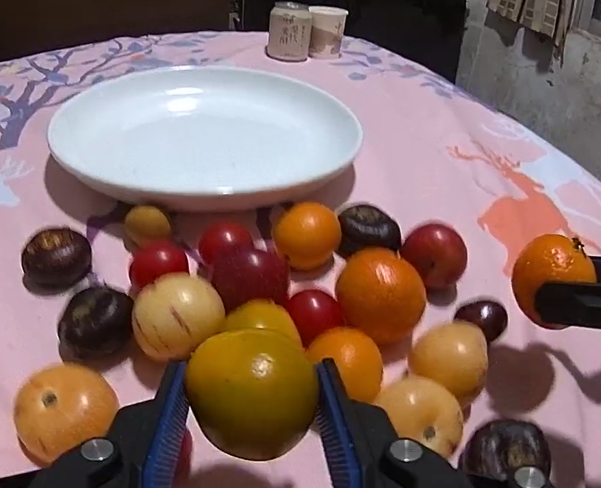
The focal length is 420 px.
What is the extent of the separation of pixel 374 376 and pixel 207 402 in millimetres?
87

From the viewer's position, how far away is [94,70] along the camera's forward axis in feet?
1.692

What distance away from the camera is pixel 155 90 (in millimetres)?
397

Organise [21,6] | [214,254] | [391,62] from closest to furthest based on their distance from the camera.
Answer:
[214,254], [391,62], [21,6]

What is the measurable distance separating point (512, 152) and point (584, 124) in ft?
4.025

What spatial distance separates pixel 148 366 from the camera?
0.582 feet

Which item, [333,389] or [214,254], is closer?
[333,389]

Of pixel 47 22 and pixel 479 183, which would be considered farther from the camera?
pixel 47 22

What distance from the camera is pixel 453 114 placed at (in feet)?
1.621

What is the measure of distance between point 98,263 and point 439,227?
0.200 metres

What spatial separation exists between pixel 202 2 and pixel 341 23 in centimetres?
89.0

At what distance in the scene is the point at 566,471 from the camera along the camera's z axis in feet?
0.497

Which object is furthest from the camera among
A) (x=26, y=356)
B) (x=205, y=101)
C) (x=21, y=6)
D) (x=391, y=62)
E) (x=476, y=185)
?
(x=21, y=6)

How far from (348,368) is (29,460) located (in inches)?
5.28

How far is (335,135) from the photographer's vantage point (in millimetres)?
357

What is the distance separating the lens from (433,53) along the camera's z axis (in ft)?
5.446

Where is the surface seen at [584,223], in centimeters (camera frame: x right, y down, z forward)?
(28.7, -2.4, 35.2)

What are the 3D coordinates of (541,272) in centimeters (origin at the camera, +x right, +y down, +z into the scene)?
(10.8, 1.1, 16.5)

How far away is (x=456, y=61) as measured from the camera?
5.674 feet

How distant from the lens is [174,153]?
1.058 ft

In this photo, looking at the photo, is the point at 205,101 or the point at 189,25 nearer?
the point at 205,101

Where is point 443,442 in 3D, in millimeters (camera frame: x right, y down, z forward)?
(57, 75, 143)

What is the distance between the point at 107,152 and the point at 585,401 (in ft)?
1.245
